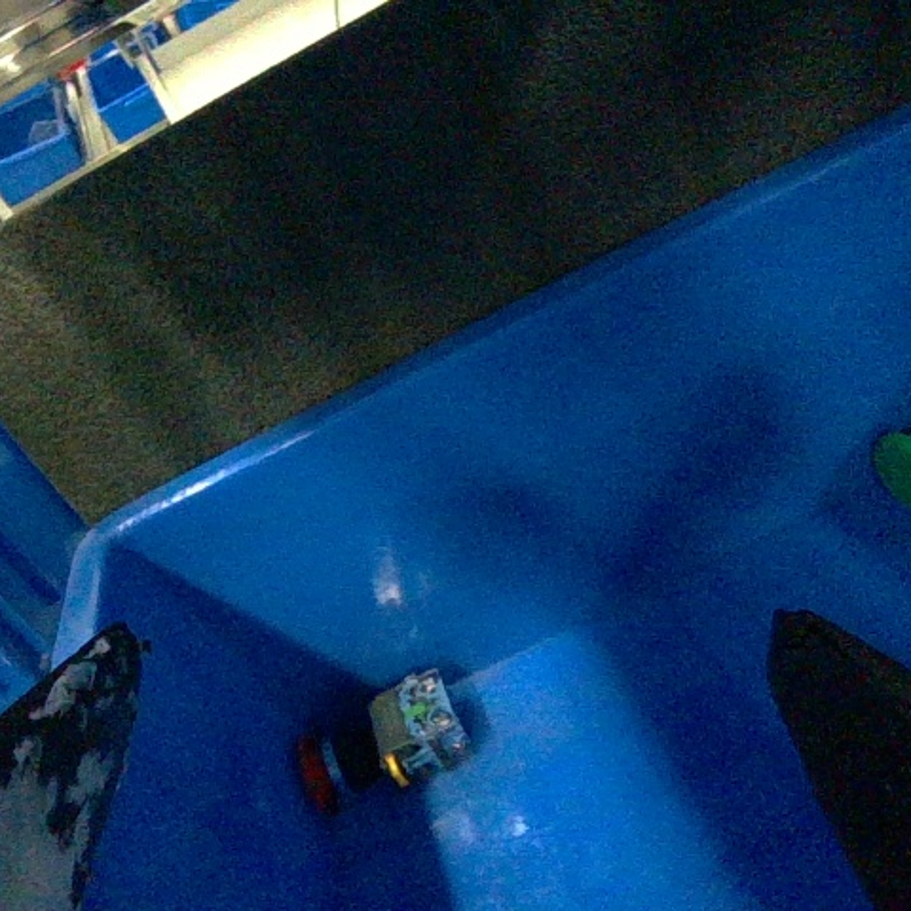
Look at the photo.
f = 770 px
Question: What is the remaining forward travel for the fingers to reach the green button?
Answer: 21.6cm.

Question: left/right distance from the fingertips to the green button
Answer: Right by 21.8cm.

